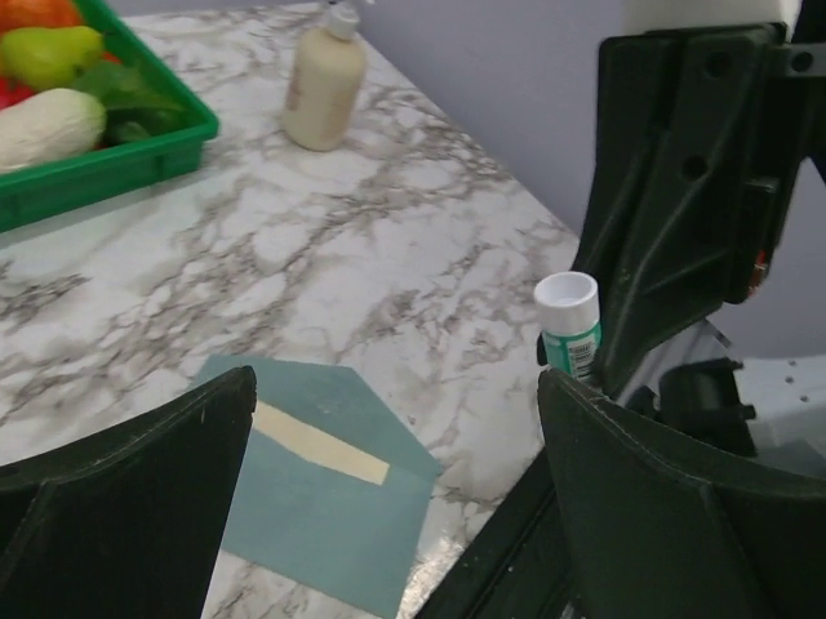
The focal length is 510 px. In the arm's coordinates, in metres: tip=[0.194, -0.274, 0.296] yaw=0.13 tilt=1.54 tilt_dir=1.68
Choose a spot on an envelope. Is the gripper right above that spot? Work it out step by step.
Envelope: pixel (333, 489)
Going straight down, the gripper lands at: (258, 566)
Offset right in the image ≈ 0.048 m
Offset up in the image ≈ 0.060 m
Image right, in the arm's axes = (cos(yaw), sin(yaw)) = (cos(0.13), sin(0.13)) = (0.992, 0.130)
Image up, in the arm's axes = (-sin(yaw), cos(yaw)) = (-0.130, 0.992)
Move = offset right × image right + offset up × image up = 0.048 × (0.992, 0.130) + 0.060 × (-0.130, 0.992) = (0.040, 0.066) m
New position = tip + move = (0.194, -0.274) + (0.040, 0.066) = (0.234, -0.208) m
Distance to move = √(0.040² + 0.066²) = 0.077 m
Lined up (within 0.02 m)? 0.077 ≥ 0.02, so no
